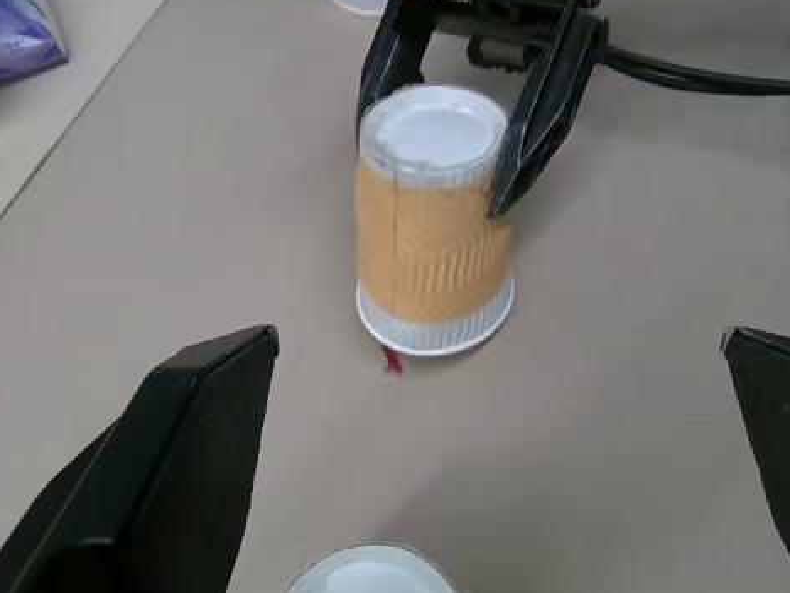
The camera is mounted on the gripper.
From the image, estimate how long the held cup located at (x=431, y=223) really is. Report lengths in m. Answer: ~0.105 m
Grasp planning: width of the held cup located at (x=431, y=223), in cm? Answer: ~5.5 cm
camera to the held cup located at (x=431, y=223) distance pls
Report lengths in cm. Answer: ~23.7 cm
